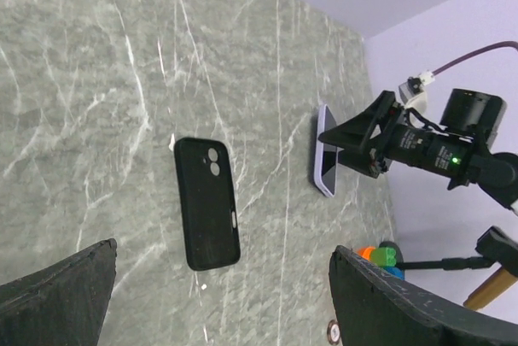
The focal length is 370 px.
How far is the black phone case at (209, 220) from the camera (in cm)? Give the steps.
True size ≈ 15.3 cm
Edges: (200, 139), (215, 267)
Size in pixels = √((215 − 200)² + (267 − 139)²) = 129 px
Depth = focal length × true size / size in pixels = 370 × 15.3 / 129 = 43.9 cm
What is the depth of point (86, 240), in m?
0.329
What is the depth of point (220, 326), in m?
0.426
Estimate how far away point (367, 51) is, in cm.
88.7
